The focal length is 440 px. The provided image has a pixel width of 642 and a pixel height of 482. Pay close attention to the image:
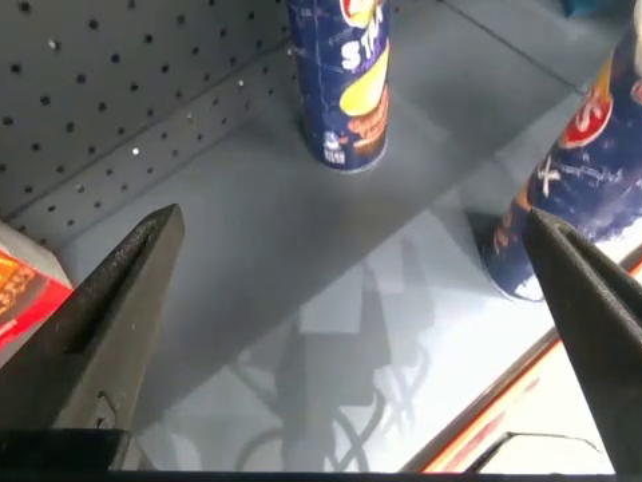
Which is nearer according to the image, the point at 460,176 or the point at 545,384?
the point at 545,384

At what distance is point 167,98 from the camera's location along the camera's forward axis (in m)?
0.318

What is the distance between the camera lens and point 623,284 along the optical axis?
0.312ft

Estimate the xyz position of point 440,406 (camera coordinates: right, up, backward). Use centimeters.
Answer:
(7.7, -10.7, -28.2)

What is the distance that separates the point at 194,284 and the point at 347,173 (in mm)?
148

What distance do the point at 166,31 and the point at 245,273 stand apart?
17.2cm

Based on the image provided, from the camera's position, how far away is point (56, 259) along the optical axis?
34.6 cm

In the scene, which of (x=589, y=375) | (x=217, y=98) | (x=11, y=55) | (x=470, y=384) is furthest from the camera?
(x=217, y=98)

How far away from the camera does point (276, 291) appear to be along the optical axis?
1.057ft

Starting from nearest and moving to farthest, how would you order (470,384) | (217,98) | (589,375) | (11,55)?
1. (589,375)
2. (11,55)
3. (470,384)
4. (217,98)

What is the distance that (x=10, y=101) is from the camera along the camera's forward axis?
0.252 m

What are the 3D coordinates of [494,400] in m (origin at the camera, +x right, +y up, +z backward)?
(0.112, -0.103, -0.282)

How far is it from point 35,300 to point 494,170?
35.6 cm

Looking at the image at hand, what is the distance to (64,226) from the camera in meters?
0.339

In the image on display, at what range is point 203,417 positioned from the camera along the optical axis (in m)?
0.288

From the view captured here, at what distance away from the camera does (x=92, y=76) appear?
10.73 inches

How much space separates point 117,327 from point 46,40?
0.756 feet

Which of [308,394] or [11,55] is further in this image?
[308,394]

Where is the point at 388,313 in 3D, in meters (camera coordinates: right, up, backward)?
(0.048, -0.051, -0.310)

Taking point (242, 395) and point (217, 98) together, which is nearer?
point (242, 395)

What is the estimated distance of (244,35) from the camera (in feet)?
1.059

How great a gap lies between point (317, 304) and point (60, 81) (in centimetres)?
21.6

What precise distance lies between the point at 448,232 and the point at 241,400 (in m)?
0.192
